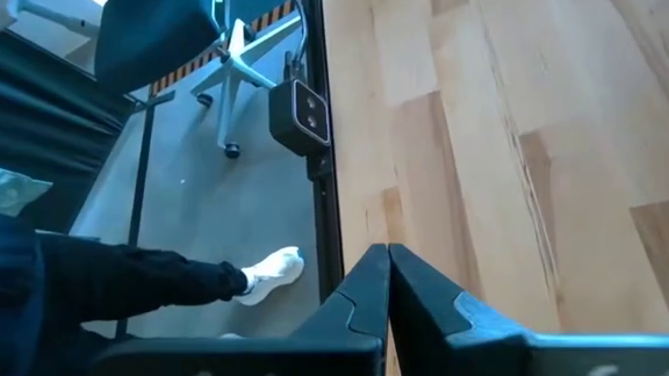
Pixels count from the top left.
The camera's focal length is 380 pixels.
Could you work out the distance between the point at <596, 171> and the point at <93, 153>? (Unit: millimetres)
2282 mm.
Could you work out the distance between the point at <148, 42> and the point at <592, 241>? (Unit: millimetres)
1257 mm.
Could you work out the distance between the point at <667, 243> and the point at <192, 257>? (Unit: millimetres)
1534 mm.
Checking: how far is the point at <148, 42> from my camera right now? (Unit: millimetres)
1142 mm.
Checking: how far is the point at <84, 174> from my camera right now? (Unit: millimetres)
1981 mm.
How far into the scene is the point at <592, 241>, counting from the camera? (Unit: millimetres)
204 mm.
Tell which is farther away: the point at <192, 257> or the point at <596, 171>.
The point at <192, 257>.
